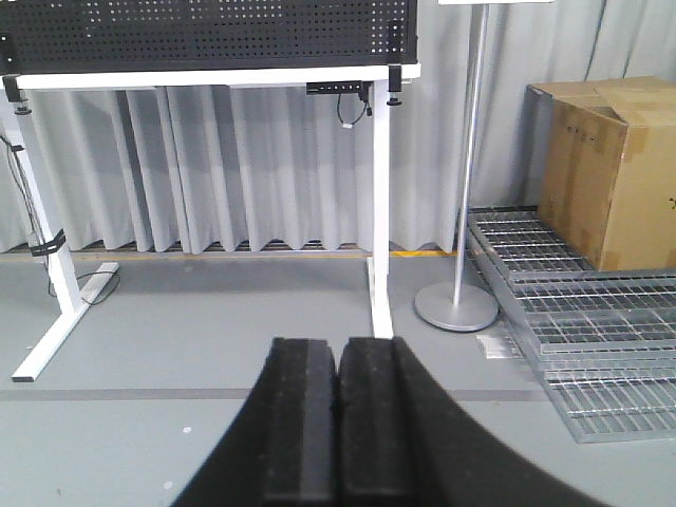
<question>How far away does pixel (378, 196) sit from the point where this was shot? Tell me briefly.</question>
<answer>The picture puts pixel (378, 196) at a depth of 1.59 m.</answer>
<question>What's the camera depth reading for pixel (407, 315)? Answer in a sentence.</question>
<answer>The distance from the camera to pixel (407, 315) comes out to 1.77 m.</answer>
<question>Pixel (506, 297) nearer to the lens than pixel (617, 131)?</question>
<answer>nope</answer>
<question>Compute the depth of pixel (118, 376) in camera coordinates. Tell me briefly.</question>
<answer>In camera coordinates, pixel (118, 376) has a depth of 1.52 m.</answer>
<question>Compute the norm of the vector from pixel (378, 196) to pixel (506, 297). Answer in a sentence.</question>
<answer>Pixel (506, 297) lies at a distance from pixel (378, 196) of about 0.52 m.</answer>
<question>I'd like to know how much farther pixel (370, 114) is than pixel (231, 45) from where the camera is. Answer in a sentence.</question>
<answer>Taking pixel (231, 45) as the reference, pixel (370, 114) is farther away by 0.27 m.</answer>
